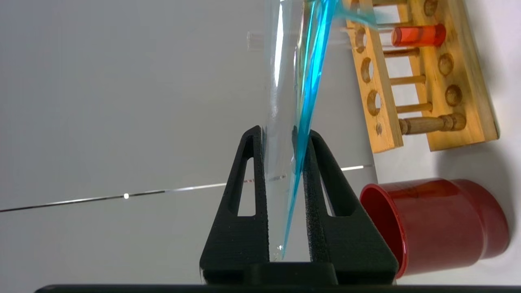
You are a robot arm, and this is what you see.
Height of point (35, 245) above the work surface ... 0.550 m.
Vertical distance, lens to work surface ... 0.200 m.
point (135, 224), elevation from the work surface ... 0.392 m.
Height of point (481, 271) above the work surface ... 0.000 m.
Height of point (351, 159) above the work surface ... 0.033 m.
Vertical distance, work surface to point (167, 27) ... 0.311 m.
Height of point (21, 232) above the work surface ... 0.572 m.
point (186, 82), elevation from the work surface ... 0.288 m.
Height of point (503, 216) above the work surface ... 0.000 m.
